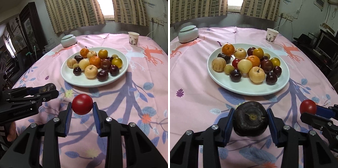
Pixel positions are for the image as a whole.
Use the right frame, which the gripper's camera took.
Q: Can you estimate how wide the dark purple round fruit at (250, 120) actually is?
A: Roughly 4.2 centimeters.
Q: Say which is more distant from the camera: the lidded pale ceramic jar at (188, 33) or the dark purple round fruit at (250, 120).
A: The lidded pale ceramic jar.
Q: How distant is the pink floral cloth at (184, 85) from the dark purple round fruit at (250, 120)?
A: Roughly 21.5 centimeters.
